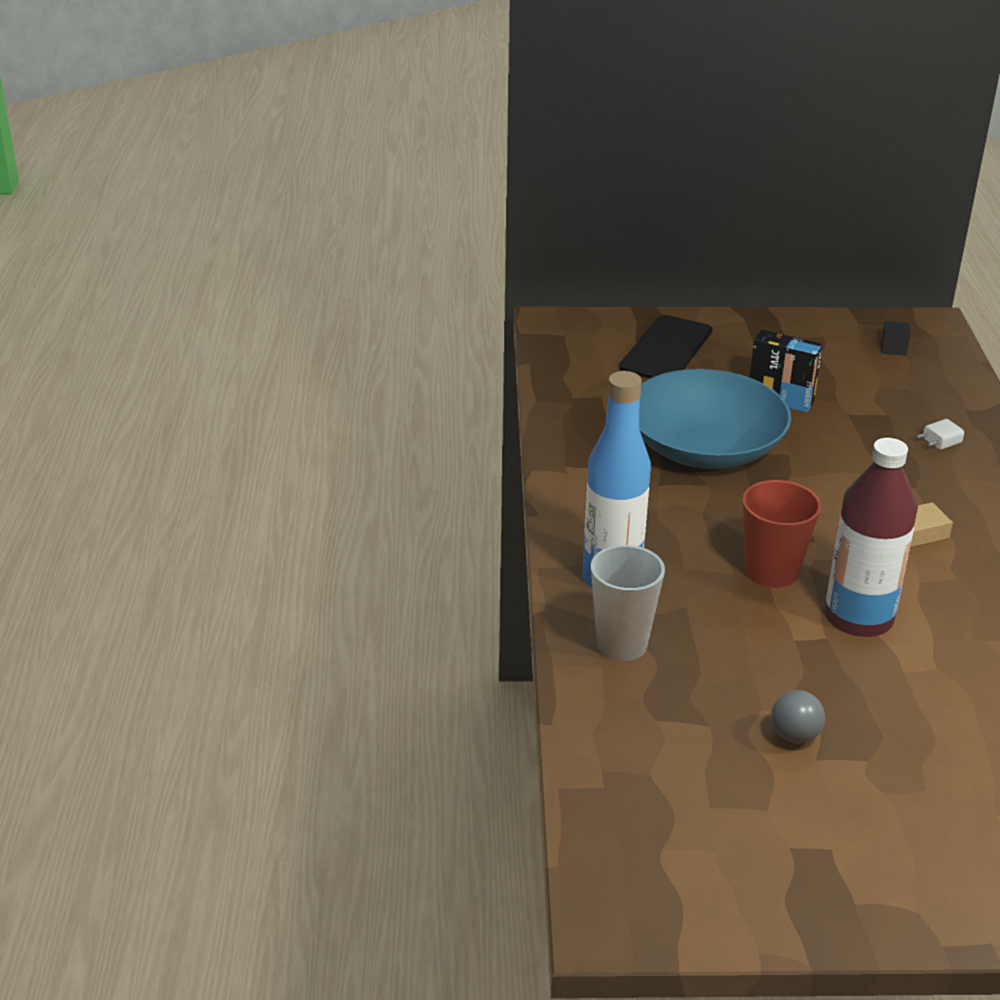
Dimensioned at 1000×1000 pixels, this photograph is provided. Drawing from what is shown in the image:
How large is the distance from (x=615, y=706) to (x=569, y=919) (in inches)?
9.82

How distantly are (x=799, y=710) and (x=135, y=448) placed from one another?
77.69 inches

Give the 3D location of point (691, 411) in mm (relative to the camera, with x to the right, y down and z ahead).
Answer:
(224, -104, 1811)

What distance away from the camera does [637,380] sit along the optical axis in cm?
143.7

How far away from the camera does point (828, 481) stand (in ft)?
5.626

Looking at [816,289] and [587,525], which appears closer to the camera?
[587,525]

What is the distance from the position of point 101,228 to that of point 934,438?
262.4 cm

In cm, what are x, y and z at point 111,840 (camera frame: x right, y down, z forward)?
(-55.5, 48.6, 221.1)

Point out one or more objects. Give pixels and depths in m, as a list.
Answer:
- block [895,338]: 1.934 m

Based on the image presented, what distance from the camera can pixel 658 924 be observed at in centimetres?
121.0

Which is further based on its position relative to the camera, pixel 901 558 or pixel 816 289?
pixel 816 289

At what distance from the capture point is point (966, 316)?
138.93 inches

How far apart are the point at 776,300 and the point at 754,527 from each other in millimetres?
671

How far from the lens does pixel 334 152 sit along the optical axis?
425.7 centimetres

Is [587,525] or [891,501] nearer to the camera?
[891,501]

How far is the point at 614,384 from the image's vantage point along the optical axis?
4.693 ft

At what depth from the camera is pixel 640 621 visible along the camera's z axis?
1433mm

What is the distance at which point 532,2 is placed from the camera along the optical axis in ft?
6.129
